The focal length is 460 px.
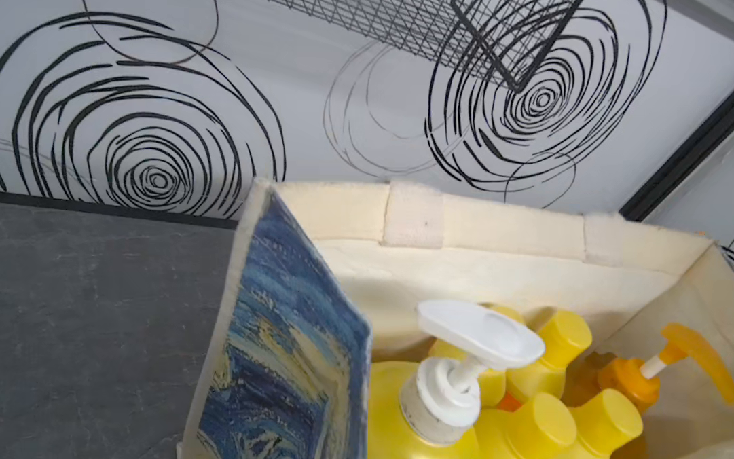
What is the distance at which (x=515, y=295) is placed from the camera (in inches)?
12.07

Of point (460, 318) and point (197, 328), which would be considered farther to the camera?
point (197, 328)

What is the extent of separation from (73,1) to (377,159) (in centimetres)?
36.1

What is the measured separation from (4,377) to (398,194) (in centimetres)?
35.2

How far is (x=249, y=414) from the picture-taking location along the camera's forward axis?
0.792 ft

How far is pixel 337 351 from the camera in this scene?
16.2 centimetres

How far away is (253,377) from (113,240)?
340 mm

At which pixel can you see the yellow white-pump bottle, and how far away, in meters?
(416, 455), 0.210 meters

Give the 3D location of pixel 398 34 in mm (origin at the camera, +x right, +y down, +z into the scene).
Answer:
(34, -198, 522)

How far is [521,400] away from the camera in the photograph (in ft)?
0.98

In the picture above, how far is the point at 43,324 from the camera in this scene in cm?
39.7

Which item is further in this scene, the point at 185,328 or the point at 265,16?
the point at 265,16

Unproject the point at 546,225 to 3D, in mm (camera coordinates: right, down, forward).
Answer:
(120, -2, 311)

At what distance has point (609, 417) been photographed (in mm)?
250

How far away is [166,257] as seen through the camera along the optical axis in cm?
50.0

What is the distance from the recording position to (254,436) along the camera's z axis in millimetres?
241

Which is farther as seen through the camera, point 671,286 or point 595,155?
point 595,155

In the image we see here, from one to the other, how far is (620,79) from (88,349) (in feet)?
2.30
